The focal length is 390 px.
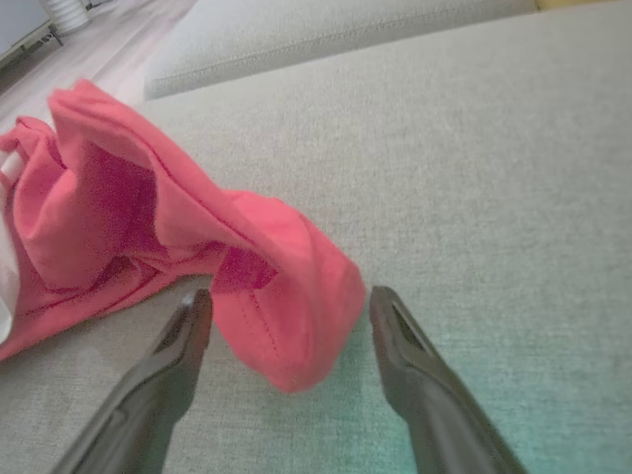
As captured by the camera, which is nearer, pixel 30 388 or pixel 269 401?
pixel 269 401

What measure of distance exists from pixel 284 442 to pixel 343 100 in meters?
0.218

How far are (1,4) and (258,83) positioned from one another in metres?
2.936

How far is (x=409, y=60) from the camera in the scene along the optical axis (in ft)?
0.980

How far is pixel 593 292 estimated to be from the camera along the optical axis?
14.0 cm

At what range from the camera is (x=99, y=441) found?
59 millimetres

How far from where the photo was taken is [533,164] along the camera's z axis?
0.612 feet

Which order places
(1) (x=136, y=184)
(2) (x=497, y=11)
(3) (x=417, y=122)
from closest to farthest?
1. (1) (x=136, y=184)
2. (3) (x=417, y=122)
3. (2) (x=497, y=11)

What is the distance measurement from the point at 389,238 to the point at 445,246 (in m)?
0.023

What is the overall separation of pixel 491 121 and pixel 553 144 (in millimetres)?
34

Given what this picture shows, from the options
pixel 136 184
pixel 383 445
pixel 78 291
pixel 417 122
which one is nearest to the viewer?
pixel 383 445

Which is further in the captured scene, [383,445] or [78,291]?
[78,291]

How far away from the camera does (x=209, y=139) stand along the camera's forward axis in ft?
0.927

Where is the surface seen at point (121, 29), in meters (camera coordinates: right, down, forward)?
(-1.263, -1.345, 2.521)

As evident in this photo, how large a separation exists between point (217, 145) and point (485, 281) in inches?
7.70

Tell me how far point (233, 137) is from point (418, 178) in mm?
139

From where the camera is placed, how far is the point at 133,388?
71 mm

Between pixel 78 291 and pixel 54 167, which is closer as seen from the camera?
pixel 54 167

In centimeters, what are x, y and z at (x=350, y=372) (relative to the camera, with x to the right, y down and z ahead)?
(1.2, 4.9, 13.9)

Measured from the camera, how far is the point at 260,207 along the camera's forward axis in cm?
13.6

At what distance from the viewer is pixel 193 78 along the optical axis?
0.561 metres

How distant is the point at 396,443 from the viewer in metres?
0.122

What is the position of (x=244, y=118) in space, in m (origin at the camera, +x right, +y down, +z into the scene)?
(-0.053, -0.087, 0.292)
